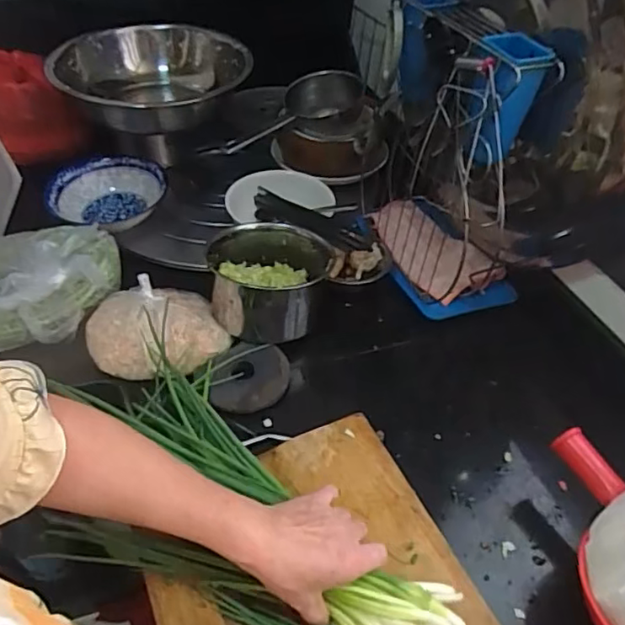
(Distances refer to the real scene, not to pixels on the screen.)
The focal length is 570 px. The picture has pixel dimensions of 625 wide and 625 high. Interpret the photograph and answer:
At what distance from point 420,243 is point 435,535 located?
0.466 metres

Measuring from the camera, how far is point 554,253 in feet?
2.517

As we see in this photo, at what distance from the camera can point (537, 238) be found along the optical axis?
78.2 centimetres

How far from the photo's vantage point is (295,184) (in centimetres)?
97.0

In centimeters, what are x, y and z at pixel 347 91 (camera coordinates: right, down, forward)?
(6.2, -39.7, 103.1)

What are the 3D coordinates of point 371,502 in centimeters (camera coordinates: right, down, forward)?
(6.2, 20.3, 61.8)

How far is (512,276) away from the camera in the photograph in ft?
2.868

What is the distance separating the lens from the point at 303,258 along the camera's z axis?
2.776ft

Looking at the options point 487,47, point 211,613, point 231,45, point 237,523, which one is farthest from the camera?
point 231,45

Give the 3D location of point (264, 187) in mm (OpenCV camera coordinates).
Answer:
(-81, -210, 958)

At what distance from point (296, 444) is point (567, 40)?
1.745 feet

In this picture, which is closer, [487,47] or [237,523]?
[237,523]

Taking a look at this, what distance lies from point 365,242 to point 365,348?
0.152m

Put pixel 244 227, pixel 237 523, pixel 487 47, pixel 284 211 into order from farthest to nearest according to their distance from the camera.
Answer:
pixel 284 211 → pixel 244 227 → pixel 487 47 → pixel 237 523

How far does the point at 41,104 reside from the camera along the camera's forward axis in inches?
38.32

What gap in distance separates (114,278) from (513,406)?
1.865 ft

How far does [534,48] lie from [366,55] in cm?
58.3

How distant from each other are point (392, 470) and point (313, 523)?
0.181 metres

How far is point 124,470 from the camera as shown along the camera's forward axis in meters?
0.434

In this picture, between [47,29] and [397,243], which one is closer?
[397,243]

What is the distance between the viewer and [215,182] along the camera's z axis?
1.055m

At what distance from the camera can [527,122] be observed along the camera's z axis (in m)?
0.672

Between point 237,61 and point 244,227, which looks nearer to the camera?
point 244,227
